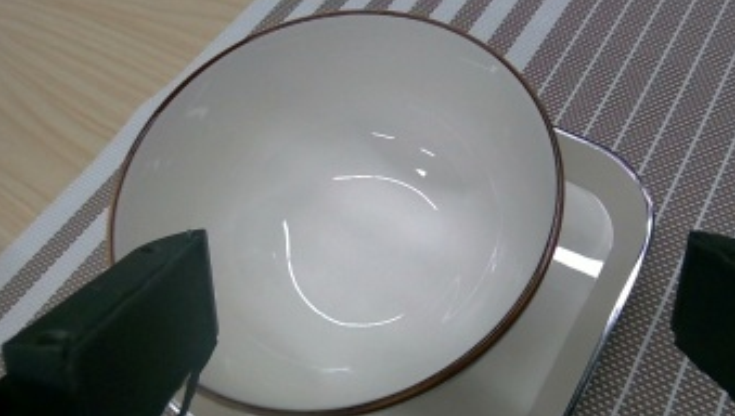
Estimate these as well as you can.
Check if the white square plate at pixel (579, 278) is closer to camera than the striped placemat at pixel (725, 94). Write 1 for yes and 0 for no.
1
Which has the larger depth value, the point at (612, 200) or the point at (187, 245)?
point at (612, 200)
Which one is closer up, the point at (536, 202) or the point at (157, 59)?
point at (536, 202)
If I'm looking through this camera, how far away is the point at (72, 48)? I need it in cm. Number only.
27.2
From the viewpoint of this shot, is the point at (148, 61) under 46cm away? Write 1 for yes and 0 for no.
1
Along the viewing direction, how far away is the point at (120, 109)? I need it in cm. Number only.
24.3
